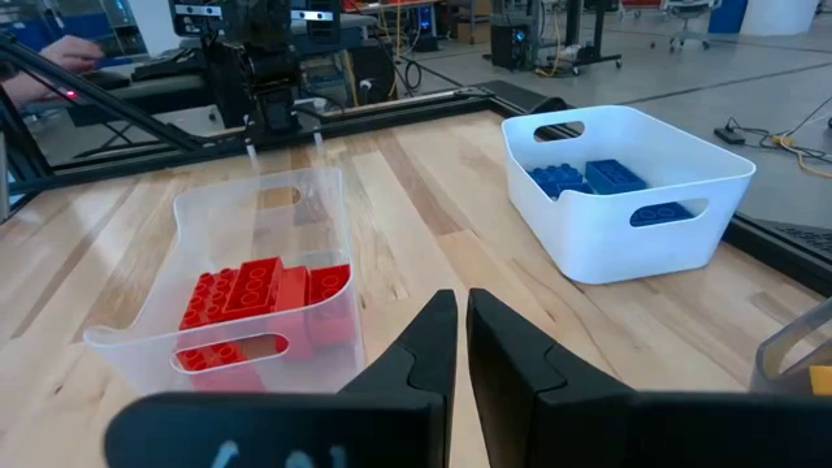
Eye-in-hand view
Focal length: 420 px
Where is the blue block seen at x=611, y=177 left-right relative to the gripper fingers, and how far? 17.8 centimeters right
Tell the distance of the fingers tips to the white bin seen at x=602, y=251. Approx. 23.3 centimeters
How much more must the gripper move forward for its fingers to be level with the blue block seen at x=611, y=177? Approx. 31.3 centimeters
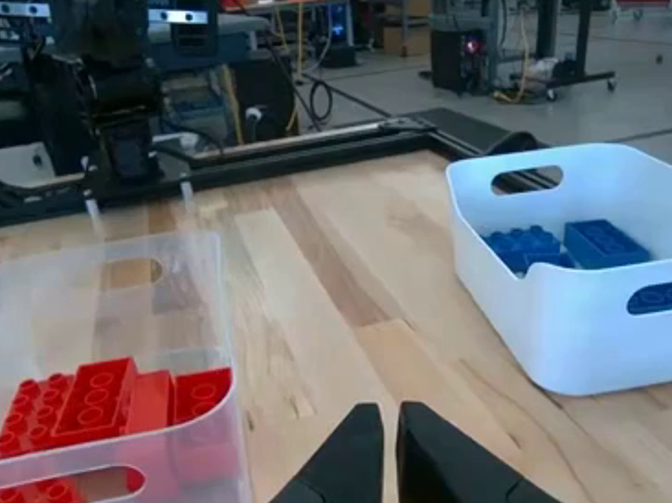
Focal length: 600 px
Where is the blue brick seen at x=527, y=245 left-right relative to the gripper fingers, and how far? 13.1 centimeters right
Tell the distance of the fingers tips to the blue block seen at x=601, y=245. Approx. 36.7 centimeters
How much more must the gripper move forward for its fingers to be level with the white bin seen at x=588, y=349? Approx. 18.7 centimeters
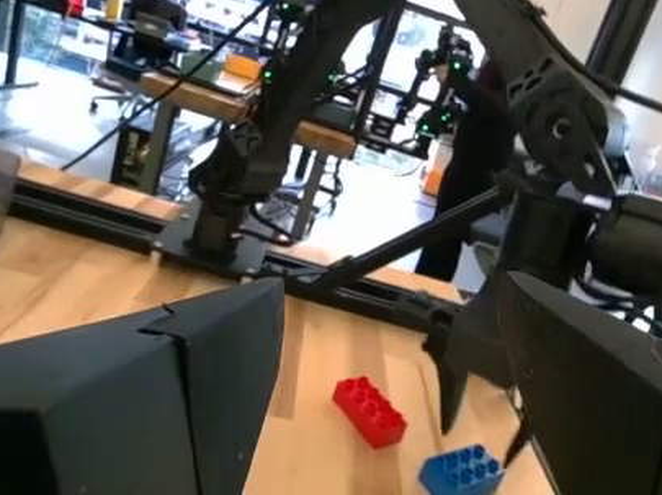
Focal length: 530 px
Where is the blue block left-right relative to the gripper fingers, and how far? 7.8 centimeters right
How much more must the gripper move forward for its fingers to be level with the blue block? Approx. 20.5 centimeters
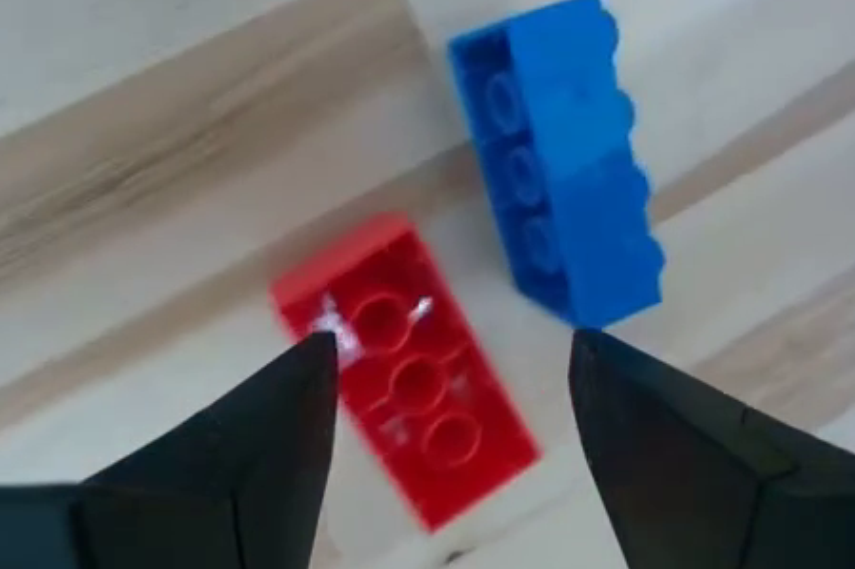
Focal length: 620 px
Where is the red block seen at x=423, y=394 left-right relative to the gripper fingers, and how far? 0.5 centimeters left
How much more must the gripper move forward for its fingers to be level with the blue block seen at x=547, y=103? Approx. 1.8 centimeters
